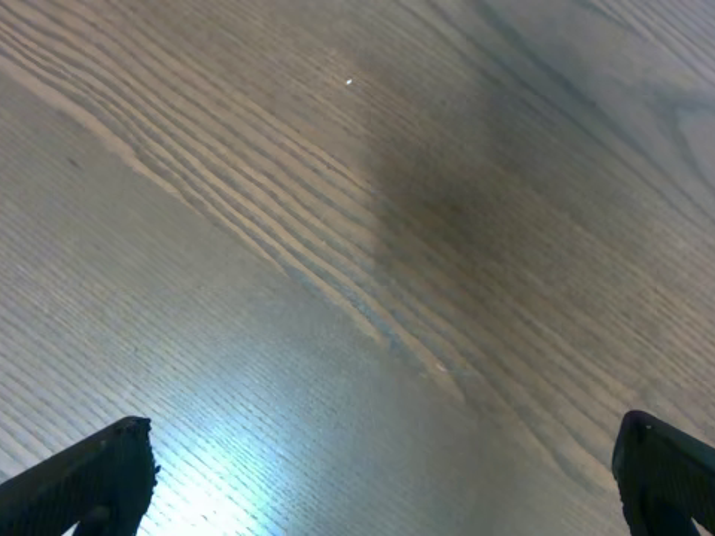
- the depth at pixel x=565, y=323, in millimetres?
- Looks like 312mm.
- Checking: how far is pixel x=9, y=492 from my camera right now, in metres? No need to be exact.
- Looks like 0.07m.
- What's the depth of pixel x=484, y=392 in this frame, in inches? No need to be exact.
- Approximately 12in.
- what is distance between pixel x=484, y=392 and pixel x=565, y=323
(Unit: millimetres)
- My estimate is 70mm.
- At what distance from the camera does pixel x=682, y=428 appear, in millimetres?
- It's 306mm away.
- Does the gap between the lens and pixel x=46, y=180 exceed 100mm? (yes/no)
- Yes.
